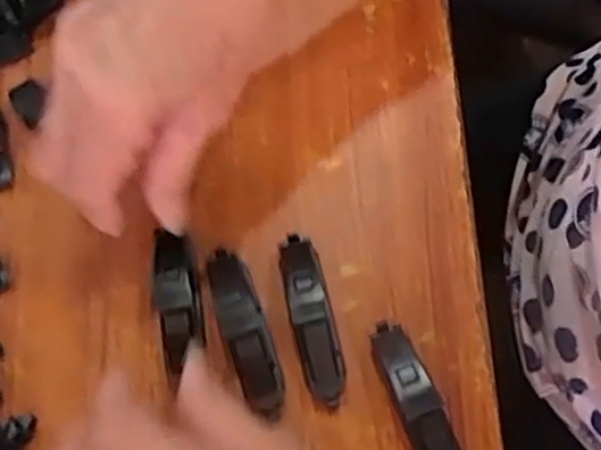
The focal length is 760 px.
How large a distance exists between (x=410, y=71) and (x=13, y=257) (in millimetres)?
219

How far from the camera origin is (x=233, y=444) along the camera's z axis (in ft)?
0.976

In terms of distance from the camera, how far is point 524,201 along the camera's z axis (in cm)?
48.7

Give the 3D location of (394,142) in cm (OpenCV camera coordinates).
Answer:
(4.9, -4.2, 38.5)

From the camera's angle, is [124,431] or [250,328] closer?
[124,431]

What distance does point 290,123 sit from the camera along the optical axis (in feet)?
1.282

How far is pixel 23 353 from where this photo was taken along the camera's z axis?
1.193 ft

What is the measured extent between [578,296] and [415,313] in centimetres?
9.2

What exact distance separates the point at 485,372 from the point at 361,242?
0.086m

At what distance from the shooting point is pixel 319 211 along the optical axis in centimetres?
37.7

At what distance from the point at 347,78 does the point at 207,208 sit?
101mm

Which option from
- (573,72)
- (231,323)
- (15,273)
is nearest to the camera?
(231,323)

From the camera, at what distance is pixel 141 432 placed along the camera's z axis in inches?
11.31

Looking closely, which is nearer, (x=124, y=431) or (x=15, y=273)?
(x=124, y=431)

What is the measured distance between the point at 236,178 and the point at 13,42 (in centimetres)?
14.1

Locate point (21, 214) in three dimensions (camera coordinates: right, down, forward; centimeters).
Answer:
(-13.5, -0.5, 38.4)

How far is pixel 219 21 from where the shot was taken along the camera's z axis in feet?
0.994

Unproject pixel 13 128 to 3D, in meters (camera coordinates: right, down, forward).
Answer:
(-0.143, -0.048, 0.398)

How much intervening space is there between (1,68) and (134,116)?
143 mm

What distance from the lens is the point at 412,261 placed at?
0.366 metres

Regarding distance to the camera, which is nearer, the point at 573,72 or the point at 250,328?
the point at 250,328

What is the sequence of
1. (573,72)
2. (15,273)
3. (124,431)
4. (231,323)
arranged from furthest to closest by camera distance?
(573,72)
(15,273)
(231,323)
(124,431)

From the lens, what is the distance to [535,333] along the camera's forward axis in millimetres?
423
